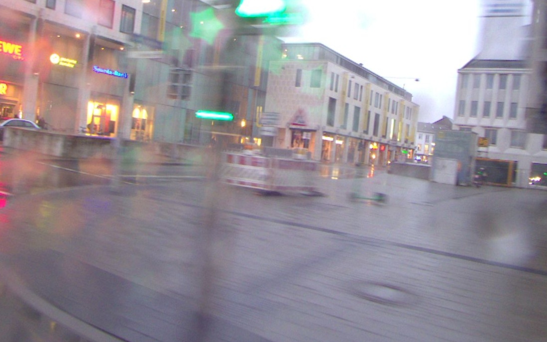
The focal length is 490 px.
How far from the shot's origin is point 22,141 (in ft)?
62.9

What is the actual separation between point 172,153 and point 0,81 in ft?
80.7

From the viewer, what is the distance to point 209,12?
408 centimetres

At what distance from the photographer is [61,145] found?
18.0 m

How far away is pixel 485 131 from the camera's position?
2330 inches

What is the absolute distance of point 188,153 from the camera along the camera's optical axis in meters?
25.8

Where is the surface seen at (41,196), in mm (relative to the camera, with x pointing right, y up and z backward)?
(-4656, -486, -9867)

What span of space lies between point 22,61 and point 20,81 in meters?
1.58

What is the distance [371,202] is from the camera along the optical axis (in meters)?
15.1

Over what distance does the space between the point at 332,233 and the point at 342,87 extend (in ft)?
222

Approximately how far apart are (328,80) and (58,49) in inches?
1482

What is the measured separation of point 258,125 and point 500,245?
9.25m

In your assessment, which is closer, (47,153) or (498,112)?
(47,153)

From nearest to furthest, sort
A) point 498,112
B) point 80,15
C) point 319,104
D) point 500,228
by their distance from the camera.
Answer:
point 500,228
point 80,15
point 498,112
point 319,104

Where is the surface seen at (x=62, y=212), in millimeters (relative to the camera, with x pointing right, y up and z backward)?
(-3584, -671, -8378)

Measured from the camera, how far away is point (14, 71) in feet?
134

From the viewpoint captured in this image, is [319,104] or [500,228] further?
[319,104]

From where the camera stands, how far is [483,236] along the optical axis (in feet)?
32.9

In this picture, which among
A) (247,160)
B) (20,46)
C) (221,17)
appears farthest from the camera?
(20,46)

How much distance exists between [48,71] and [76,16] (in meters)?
5.69

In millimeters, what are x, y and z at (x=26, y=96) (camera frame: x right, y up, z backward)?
(-19638, 5733, -38775)

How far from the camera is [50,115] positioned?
44.2 meters

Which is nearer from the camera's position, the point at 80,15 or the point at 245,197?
the point at 245,197
